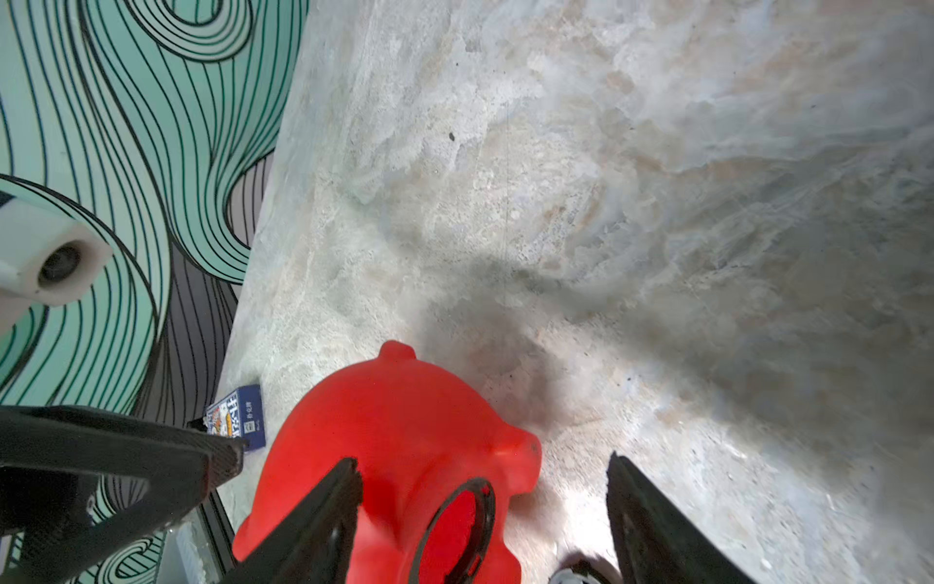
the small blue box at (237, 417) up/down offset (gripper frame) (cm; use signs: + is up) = -16
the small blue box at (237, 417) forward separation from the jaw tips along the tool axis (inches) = 7
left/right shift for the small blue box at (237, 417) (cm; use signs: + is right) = -23
